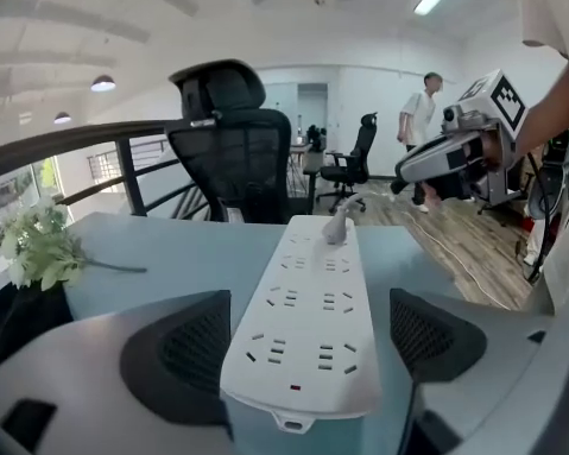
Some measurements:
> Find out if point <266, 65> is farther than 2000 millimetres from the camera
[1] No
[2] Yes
2
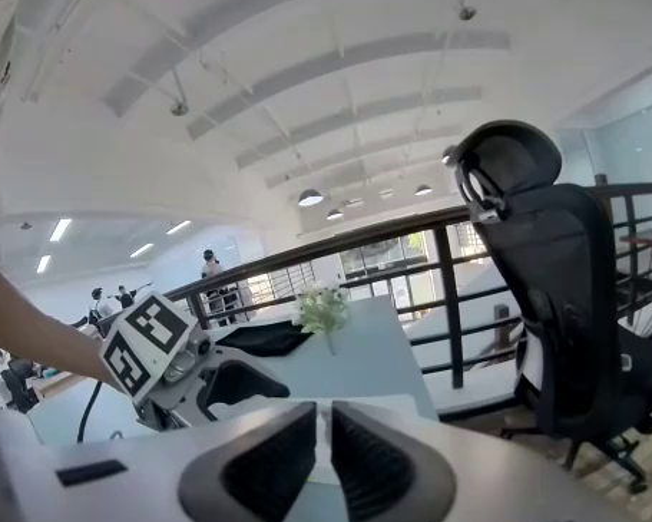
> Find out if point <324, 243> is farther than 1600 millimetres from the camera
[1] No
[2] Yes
1
